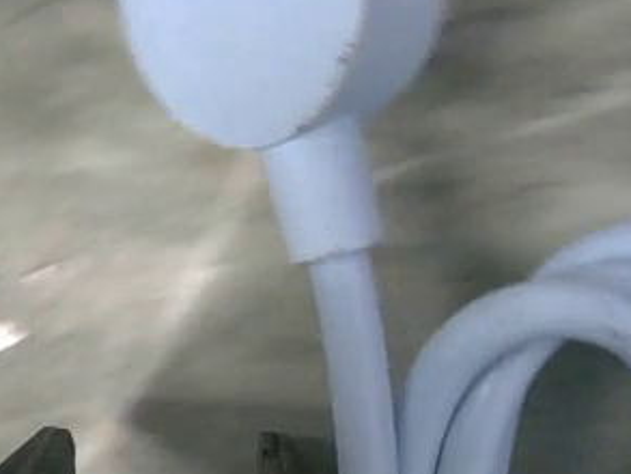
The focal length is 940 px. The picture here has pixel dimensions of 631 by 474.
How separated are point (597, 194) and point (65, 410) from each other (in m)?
0.093

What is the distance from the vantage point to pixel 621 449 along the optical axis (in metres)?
0.139

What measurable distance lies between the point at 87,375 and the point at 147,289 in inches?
0.80

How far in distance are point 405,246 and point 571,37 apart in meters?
0.035

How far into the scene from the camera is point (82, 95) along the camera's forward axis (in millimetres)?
145

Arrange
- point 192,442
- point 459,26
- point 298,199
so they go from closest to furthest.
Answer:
point 298,199, point 459,26, point 192,442

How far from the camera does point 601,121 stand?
13.0 cm

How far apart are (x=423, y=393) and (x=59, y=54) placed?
75mm

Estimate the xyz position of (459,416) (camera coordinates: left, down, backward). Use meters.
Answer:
(-0.019, 0.025, -0.131)

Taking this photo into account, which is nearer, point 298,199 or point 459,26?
point 298,199

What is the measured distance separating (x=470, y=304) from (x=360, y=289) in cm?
2.8

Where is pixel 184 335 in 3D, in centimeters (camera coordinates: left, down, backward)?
(2.2, 1.6, -15.0)

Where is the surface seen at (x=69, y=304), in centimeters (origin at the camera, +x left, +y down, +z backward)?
(4.2, 1.1, -15.4)

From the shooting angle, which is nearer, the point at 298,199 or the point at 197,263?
the point at 298,199

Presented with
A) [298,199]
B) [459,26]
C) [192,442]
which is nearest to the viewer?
[298,199]

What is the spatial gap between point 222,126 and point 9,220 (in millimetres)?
65

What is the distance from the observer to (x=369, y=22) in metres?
0.095

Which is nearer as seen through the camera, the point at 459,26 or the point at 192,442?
the point at 459,26

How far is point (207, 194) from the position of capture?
0.472 feet

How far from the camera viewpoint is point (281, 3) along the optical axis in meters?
0.096

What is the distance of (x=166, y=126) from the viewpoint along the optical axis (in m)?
0.143

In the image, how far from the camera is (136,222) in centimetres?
14.8

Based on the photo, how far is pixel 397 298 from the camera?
5.56 inches
